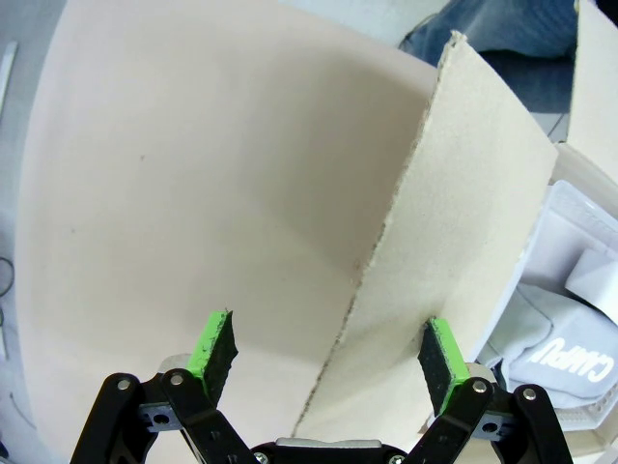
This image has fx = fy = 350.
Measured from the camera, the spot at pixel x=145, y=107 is 9.4 in away.
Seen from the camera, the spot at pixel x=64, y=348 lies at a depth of 11.7 in.
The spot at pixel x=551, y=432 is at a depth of 2.7 in.
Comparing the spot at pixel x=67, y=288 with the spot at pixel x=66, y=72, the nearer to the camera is the spot at pixel x=66, y=72.
